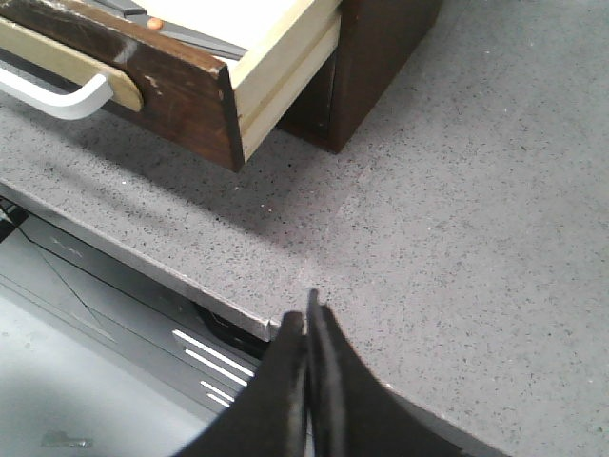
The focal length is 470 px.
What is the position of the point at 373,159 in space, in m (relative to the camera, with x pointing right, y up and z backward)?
(0.067, 0.054, -0.434)

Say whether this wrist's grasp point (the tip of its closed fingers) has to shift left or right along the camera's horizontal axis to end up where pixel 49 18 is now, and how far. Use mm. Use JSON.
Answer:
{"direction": "left", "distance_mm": 140}

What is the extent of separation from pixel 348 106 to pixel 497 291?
0.624 feet

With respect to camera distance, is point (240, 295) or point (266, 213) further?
point (266, 213)

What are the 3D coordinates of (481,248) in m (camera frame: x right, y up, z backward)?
(0.147, -0.026, -0.385)

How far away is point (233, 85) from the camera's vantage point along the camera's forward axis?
0.780 feet

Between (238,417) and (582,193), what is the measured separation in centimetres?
43.8

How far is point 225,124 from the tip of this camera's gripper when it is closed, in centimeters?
16.0

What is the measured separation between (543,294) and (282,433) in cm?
35.5

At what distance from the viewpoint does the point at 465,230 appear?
394mm

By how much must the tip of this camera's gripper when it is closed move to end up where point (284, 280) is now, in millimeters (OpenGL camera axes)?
(-17, -17, -248)

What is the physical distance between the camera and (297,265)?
1.221ft

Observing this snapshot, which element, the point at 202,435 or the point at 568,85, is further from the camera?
the point at 568,85

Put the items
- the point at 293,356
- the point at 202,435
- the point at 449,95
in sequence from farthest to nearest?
the point at 449,95, the point at 293,356, the point at 202,435

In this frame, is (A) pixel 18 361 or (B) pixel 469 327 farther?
(A) pixel 18 361

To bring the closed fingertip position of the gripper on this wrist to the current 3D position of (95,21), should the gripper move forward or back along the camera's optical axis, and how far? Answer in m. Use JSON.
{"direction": "forward", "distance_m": 0.124}

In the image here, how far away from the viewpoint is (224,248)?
1.245 ft

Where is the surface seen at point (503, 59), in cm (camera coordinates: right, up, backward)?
(22.3, 17.4, -52.1)

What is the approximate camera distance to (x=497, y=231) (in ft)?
1.295

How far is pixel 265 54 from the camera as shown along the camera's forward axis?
25.1cm

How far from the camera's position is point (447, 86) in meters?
0.495

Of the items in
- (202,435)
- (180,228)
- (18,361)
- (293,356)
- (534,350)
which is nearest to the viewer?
(202,435)

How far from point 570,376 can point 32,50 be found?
41.3cm

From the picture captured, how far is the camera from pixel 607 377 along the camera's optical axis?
33.0 cm

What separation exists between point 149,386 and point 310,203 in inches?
35.97

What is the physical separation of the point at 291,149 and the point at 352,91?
0.275 feet

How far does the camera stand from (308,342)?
95mm
